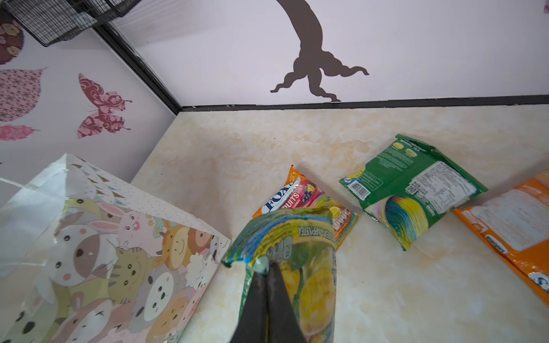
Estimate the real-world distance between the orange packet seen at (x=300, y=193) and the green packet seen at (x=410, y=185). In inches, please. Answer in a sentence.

The orange packet seen at (x=300, y=193) and the green packet seen at (x=410, y=185) are 6.8 inches apart.

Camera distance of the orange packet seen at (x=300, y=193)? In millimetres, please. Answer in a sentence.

From where the picture was taken, the orange packet seen at (x=300, y=193) is about 356 millimetres away.

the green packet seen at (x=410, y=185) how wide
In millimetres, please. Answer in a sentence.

The span of the green packet seen at (x=410, y=185) from edge to edge is 143 millimetres.

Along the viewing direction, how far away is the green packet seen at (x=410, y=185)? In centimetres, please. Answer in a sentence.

The range from the camera to the green packet seen at (x=410, y=185) is 29.4 centimetres.

